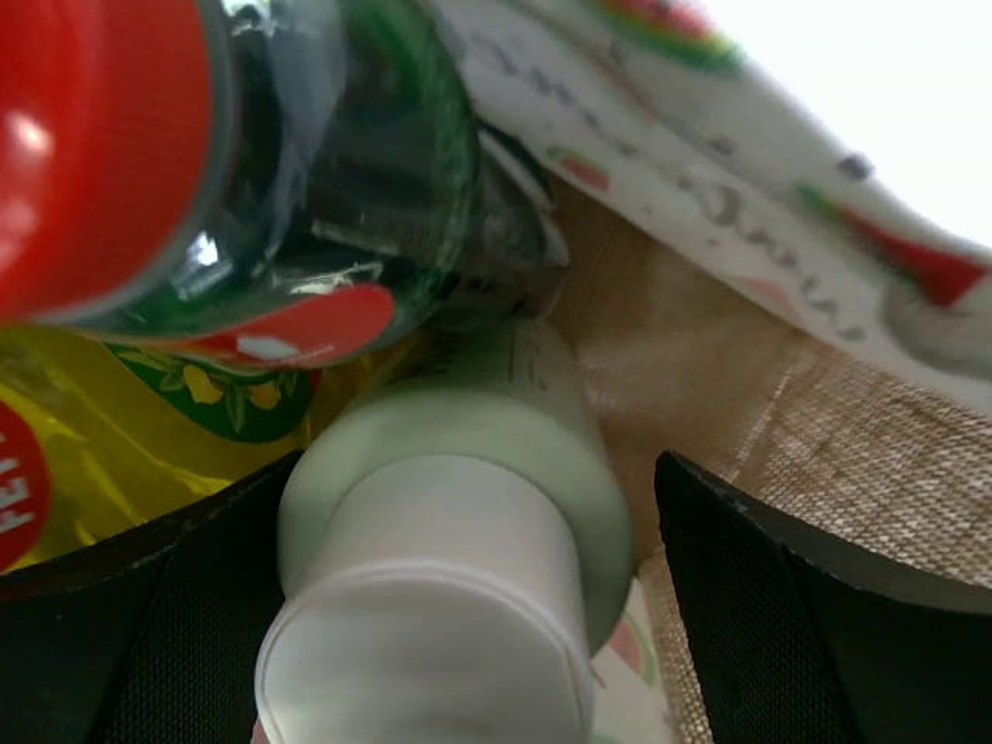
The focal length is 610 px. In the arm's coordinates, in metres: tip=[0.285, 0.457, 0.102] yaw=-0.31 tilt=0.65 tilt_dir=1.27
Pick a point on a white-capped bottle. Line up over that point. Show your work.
White-capped bottle: pixel (450, 541)
Where the gripper would land: (480, 459)
Gap right in the image ≈ -0.004 m
Gap up in the image ≈ 0.012 m (as if seen from straight overhead; perspective puts the point's pixel below the landing spot)
Image right, in the arm's axes = (cos(yaw), sin(yaw)) = (cos(-0.31), sin(-0.31)) = (0.952, -0.305)
Image up, in the arm's axes = (-sin(yaw), cos(yaw)) = (0.305, 0.952)
Move = gap right · image right + gap up · image up = -0.004 · (0.952, -0.305) + 0.012 · (0.305, 0.952) = (0.000, 0.013) m
Target = tip + move = (0.285, 0.457) + (0.000, 0.013) = (0.285, 0.470) m
Length of the move = √(0.000² + 0.013²) = 0.013 m
Lined up before moving (within 0.02 m)? 0.013 < 0.02, so yes
